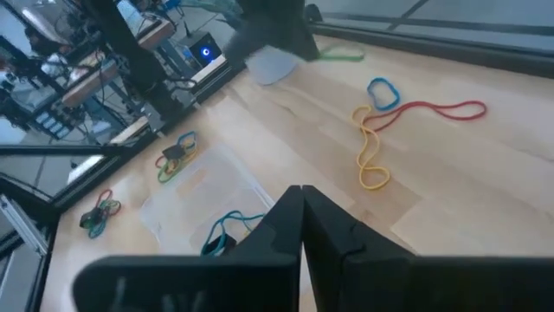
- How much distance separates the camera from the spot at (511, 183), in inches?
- roughly 9.8 in
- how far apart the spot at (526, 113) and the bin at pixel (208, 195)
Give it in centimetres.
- roughly 40.8 cm
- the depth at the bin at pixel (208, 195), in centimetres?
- roughly 44.2 cm
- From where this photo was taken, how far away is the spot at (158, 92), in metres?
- roughly 0.637 m
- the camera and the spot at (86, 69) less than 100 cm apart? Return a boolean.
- false
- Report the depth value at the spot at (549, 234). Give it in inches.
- roughly 8.4 in
